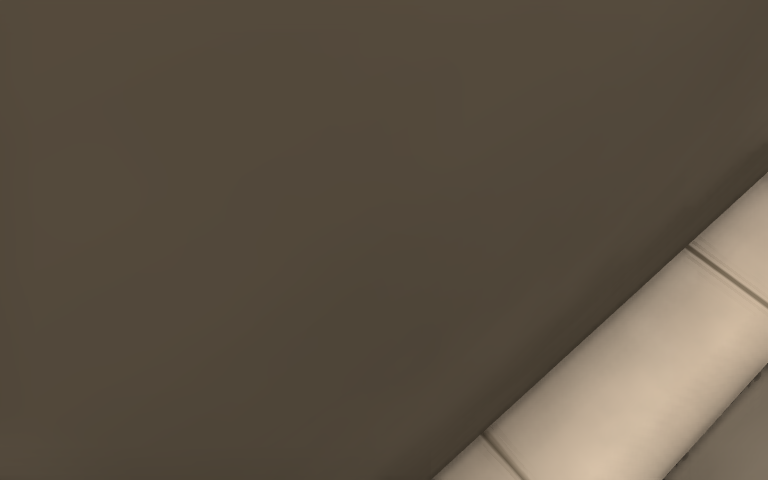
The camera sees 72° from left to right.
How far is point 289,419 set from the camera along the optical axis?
142 millimetres

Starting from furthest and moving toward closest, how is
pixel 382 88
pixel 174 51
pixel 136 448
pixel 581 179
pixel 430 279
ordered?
1. pixel 581 179
2. pixel 430 279
3. pixel 136 448
4. pixel 382 88
5. pixel 174 51

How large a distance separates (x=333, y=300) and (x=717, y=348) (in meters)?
0.56

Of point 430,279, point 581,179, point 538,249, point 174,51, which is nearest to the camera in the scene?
point 174,51

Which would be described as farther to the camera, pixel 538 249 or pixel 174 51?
pixel 538 249

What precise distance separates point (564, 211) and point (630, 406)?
0.41 m

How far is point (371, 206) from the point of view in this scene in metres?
0.10

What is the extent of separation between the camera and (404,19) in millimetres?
70

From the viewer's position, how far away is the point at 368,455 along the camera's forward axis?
9.33 inches

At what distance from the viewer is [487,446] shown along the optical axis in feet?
1.63

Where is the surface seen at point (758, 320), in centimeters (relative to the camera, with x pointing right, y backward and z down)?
(38.7, -54.9, 8.3)

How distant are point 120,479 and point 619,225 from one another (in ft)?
0.77

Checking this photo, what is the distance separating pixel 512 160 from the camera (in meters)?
0.12

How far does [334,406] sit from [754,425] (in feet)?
1.20

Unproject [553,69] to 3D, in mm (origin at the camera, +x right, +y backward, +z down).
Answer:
(34, -107, -34)

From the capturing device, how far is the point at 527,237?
17.3 centimetres

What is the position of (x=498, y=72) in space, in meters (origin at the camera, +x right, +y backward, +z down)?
(0.020, -0.094, -0.030)

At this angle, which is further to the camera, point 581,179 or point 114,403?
point 581,179

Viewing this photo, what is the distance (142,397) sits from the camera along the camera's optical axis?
89mm

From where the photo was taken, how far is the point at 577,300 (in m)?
0.34

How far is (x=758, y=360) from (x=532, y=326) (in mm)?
380

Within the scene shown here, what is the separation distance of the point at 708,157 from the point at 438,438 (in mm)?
232
